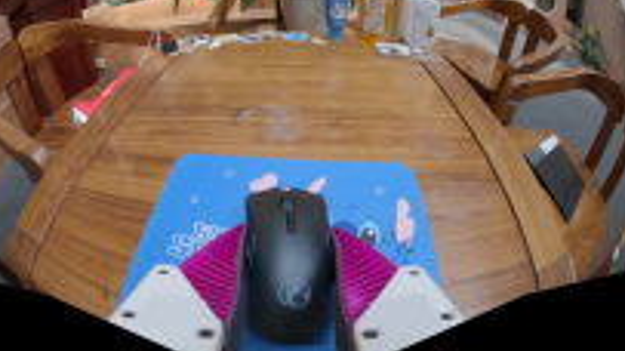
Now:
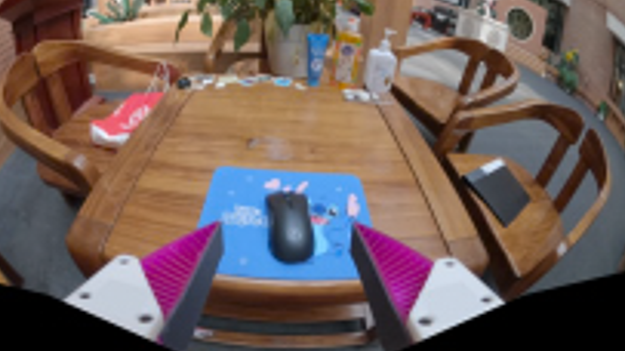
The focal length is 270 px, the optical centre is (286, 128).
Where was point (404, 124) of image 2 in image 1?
[460, 86]
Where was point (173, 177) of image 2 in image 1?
[121, 171]
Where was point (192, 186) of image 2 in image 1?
[141, 186]
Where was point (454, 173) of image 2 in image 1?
hidden
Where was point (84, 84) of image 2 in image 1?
[90, 69]
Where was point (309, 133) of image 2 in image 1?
[330, 99]
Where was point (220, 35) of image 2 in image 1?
out of view
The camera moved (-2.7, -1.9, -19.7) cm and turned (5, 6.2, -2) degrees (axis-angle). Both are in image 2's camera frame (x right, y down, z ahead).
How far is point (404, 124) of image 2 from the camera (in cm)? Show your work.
In image 1: (460, 86)
Lens distortion: too large to triangulate
Depth ≈ 65.9 cm
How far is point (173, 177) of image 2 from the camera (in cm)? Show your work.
In image 1: (121, 171)
Lens distortion: too large to triangulate
Depth ≈ 44.3 cm
